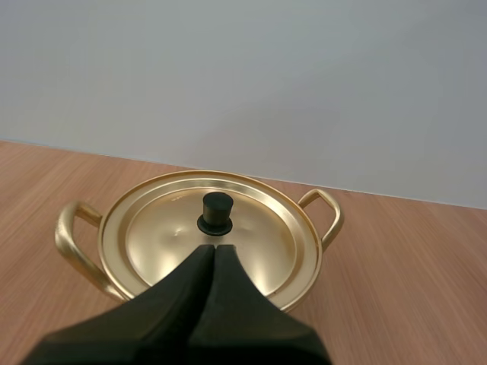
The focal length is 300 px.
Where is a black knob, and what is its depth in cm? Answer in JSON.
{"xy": [215, 222], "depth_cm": 22.2}
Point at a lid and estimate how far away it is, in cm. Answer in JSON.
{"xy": [156, 224], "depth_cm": 22.9}
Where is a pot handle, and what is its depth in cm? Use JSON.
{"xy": [80, 261], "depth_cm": 17.2}
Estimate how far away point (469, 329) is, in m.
0.28
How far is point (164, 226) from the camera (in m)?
0.23
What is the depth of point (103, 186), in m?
0.36
